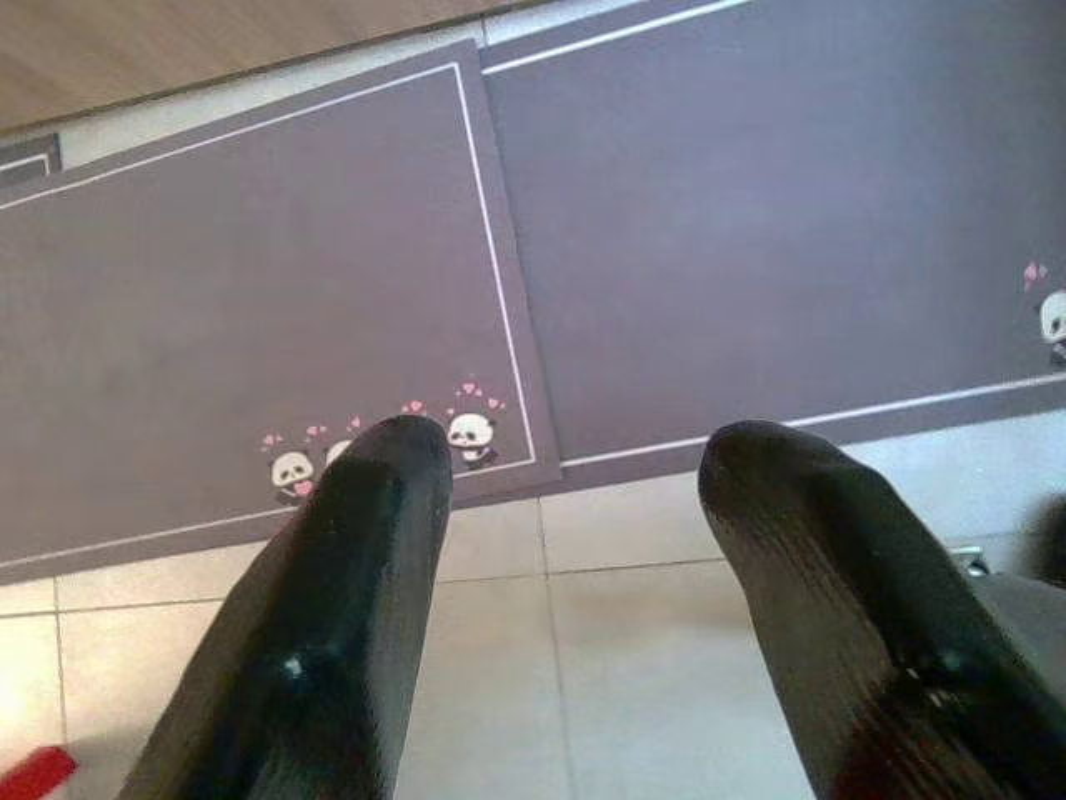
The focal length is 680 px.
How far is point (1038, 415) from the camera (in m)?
0.583
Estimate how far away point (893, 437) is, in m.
0.600
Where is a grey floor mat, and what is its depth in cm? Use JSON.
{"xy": [250, 315], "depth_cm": 69.3}
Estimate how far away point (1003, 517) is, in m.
0.580
